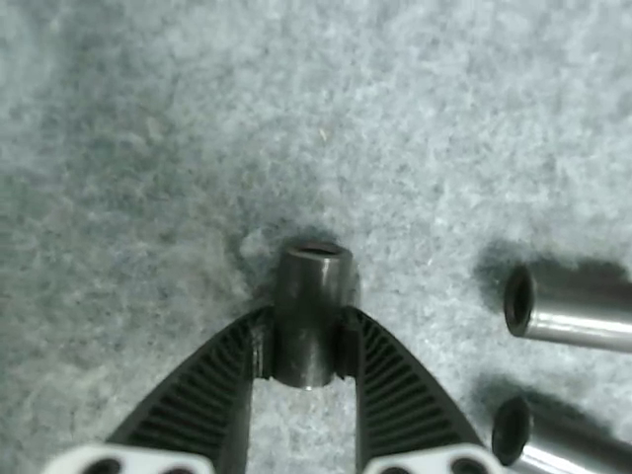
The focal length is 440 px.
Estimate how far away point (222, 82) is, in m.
0.117
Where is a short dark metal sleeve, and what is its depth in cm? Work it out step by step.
Location: (314, 271)
Edge pixels: (297, 386), (320, 242)
Size in the image = sqrt((320 - 297)^2 + (386 - 242)^2) = 146 px
Physical size: about 3.6 cm
Depth = focal length * physical size / size in the image = 440 * 3.6 / 146 = 10.8 cm
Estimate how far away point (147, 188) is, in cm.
12.1
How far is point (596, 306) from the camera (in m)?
0.103
